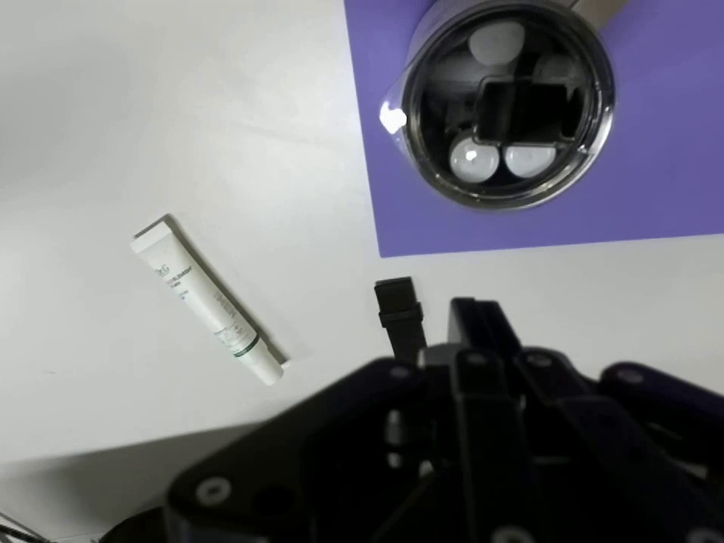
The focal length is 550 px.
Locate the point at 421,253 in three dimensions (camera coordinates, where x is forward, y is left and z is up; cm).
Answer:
(36.4, -4.0, 1.2)

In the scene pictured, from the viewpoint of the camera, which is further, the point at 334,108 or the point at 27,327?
the point at 27,327

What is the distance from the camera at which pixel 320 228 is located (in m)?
0.36

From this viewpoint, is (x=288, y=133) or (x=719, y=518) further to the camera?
(x=288, y=133)

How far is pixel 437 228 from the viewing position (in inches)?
13.94

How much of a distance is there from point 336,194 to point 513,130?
0.486ft

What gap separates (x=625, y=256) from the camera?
353 millimetres

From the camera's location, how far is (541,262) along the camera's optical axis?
1.185ft

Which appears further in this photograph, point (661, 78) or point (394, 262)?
point (394, 262)

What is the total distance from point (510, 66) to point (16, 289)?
0.38 metres

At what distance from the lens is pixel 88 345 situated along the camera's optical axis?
1.434ft

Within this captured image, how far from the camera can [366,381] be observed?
0.12 m

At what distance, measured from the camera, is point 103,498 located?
541 mm

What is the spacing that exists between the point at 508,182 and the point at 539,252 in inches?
4.95

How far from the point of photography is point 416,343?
1.318 feet

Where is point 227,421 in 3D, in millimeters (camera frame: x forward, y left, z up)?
(468, 113, -126)

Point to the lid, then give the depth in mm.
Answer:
[446,170], 237 mm

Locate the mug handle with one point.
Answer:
(597,10)

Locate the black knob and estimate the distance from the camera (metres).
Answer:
[525, 112], 0.221 metres

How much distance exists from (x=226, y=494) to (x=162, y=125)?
0.977 feet
